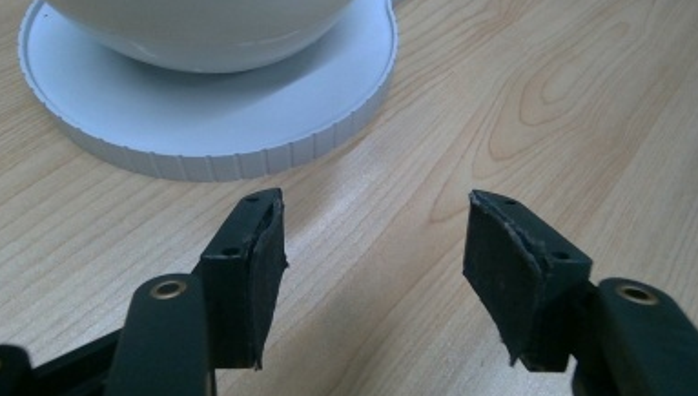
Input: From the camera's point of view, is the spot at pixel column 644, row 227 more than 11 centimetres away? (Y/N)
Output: Y.
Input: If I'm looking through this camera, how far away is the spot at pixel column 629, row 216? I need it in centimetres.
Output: 16.9 centimetres.
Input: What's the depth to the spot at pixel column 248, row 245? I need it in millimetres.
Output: 75 millimetres.
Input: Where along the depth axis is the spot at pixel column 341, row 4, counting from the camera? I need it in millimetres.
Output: 150 millimetres.
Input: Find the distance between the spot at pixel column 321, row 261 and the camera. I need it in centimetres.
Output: 14.2 centimetres.
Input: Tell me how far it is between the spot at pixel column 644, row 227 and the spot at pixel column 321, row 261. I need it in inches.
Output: 5.3 inches.
